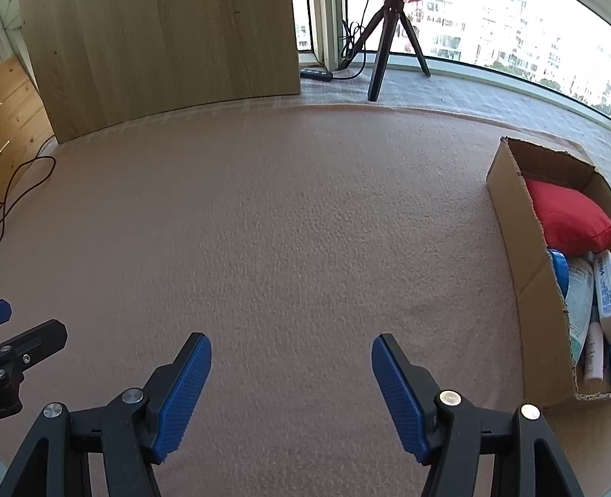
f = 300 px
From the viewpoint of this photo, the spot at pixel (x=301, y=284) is 230 mm away.
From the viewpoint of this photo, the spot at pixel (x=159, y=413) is 64 mm away.
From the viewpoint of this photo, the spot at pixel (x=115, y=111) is 425 mm away.
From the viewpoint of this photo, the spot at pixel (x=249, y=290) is 229 mm away.
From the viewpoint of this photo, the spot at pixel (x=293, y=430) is 166 mm away.
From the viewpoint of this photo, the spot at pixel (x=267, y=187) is 296 mm away.
